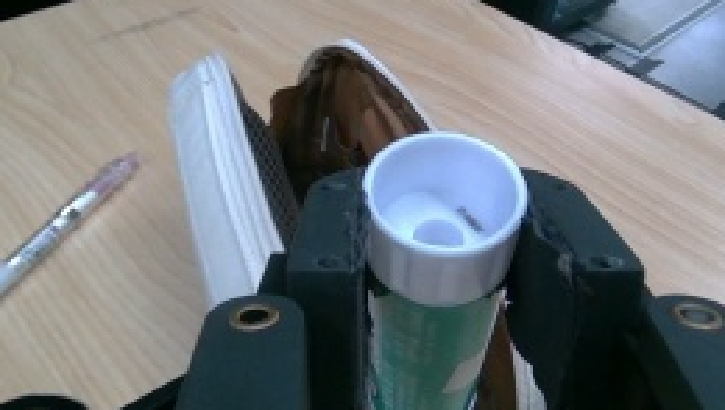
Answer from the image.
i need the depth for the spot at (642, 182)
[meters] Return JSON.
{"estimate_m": 0.363}

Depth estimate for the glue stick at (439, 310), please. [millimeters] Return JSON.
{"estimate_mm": 92}

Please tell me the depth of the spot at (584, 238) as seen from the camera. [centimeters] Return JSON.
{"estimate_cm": 8.0}

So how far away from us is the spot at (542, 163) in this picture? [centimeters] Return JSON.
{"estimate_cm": 37.4}

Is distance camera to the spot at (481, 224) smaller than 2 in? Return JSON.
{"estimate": false}

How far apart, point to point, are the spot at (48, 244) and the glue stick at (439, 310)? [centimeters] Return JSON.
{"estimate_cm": 27.9}

